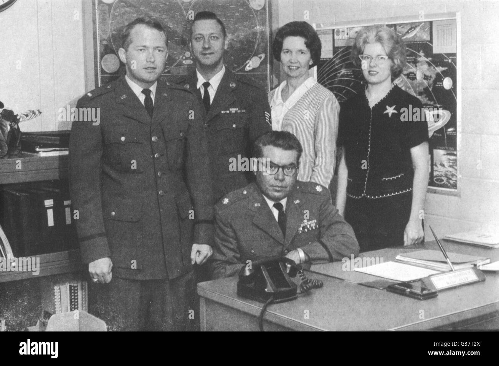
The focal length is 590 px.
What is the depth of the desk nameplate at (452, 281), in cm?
173.3
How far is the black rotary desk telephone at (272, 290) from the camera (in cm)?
164.3
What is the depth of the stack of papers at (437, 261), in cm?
196.5
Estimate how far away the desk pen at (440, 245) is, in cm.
182.9
